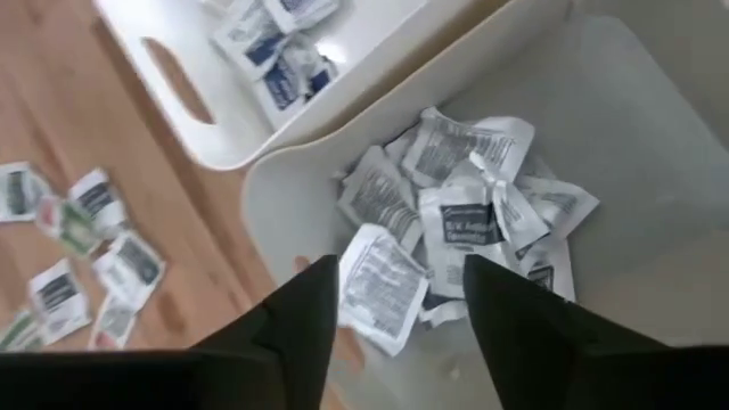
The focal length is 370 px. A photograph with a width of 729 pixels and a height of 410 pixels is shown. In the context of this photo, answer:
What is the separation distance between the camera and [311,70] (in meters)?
0.217

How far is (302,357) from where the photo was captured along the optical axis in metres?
0.067

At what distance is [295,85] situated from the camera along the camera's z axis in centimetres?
22.1

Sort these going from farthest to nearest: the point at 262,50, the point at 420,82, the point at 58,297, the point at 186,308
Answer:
the point at 58,297, the point at 186,308, the point at 262,50, the point at 420,82

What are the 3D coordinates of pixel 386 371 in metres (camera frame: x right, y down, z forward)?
(0.007, 0.076, 0.168)

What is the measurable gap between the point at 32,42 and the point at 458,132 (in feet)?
1.178

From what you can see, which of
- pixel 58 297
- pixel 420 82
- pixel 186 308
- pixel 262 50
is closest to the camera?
pixel 420 82

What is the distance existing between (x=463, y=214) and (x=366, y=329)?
0.232 ft

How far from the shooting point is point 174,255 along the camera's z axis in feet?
0.864

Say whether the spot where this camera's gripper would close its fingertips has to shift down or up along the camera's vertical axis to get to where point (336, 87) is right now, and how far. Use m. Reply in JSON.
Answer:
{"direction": "up", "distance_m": 0.064}

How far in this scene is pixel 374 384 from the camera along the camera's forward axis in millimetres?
157

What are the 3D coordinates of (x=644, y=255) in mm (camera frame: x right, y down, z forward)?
(131, 24, 175)

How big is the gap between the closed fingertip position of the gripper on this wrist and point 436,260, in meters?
0.080

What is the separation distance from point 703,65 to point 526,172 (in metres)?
0.079

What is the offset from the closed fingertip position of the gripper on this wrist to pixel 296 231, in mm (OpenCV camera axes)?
(-46, -6, 66)

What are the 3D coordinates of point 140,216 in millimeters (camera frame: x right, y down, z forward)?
(-172, 9, 272)

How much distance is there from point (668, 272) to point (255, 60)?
25.1 cm

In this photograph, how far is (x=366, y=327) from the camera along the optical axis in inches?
6.71

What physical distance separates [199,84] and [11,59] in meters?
0.241

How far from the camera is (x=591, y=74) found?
0.592ft

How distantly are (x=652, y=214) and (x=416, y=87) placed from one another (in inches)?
5.03

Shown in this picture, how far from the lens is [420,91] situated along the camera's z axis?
6.74 inches

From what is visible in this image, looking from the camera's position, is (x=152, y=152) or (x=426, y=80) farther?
(x=152, y=152)

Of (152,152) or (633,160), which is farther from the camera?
(152,152)

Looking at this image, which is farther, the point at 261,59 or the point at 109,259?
the point at 109,259

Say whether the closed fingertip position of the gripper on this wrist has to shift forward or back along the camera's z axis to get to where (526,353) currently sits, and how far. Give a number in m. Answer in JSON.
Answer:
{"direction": "back", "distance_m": 0.039}

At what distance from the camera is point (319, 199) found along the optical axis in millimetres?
202
